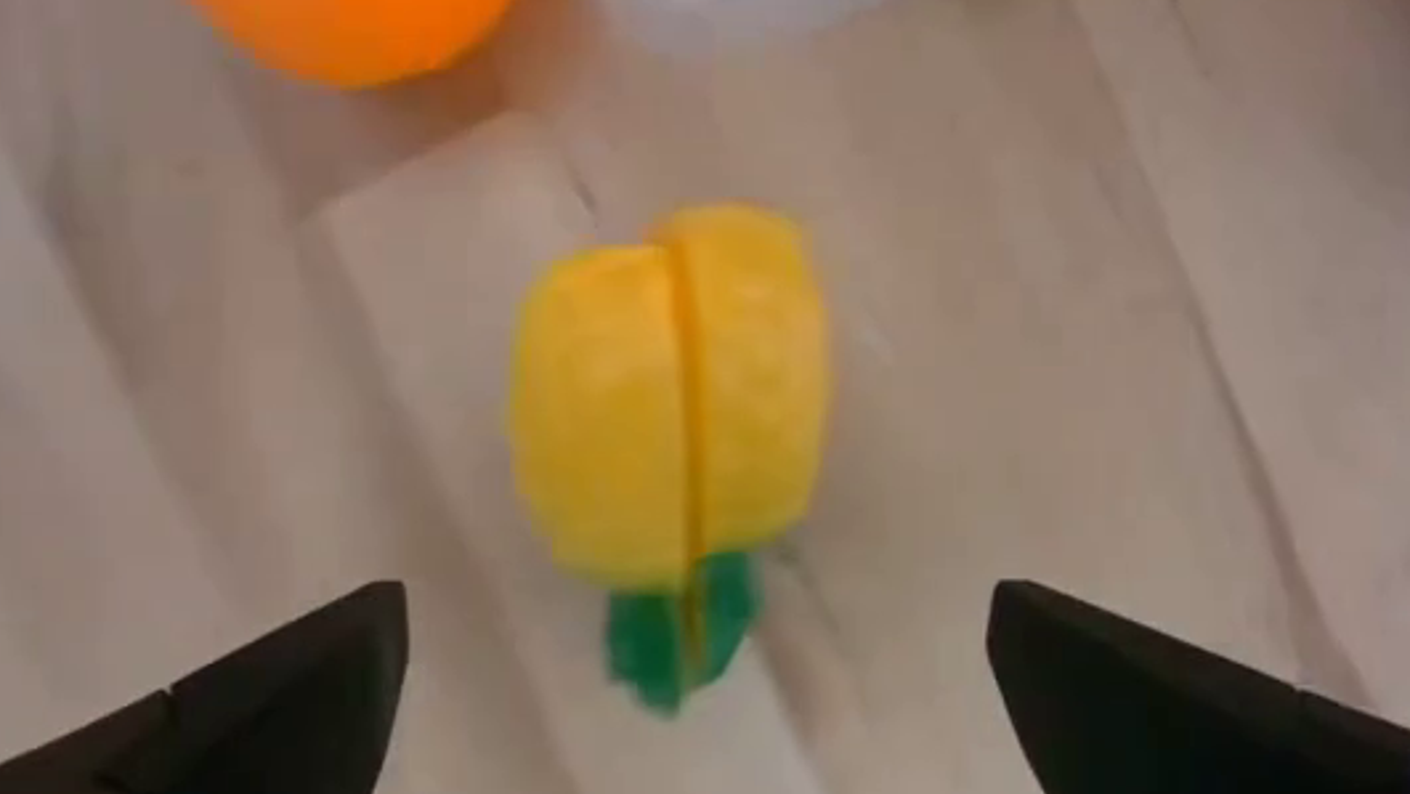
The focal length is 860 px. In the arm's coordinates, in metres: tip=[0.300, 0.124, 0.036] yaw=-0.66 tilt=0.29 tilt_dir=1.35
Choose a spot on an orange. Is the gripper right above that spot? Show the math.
Orange: at (357, 35)
Going straight down, the gripper lands at: (719, 583)
Offset right in the image ≈ -0.053 m
Offset up in the image ≈ 0.080 m
Image right, in the arm's axes = (cos(yaw), sin(yaw)) = (cos(-0.66), sin(-0.66)) = (0.790, -0.613)
Image up, in the arm's axes = (-sin(yaw), cos(yaw)) = (0.613, 0.790)
Move = offset right × image right + offset up × image up = -0.053 × (0.790, -0.613) + 0.080 × (0.613, 0.790) = (0.007, 0.096) m
Goal = tip + move = (0.300, 0.124) + (0.007, 0.096) = (0.307, 0.220) m
Length of the move = √(0.007² + 0.096²) = 0.096 m
Lined up (within 0.02 m)? 0.096 ≥ 0.02, so no
